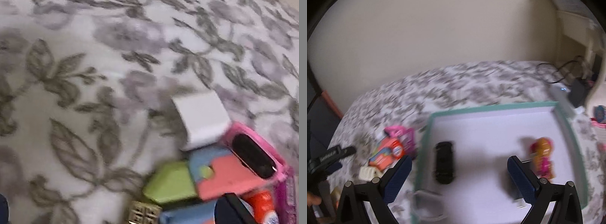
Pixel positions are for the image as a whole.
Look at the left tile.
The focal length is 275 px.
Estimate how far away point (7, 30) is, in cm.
25.9
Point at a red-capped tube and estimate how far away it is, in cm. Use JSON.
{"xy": [263, 207], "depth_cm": 18.1}
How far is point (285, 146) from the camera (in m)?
0.233
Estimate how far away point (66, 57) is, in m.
0.251
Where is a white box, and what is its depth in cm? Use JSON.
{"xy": [202, 118], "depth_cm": 20.6}
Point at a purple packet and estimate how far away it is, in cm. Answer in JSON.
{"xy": [288, 210], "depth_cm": 19.0}
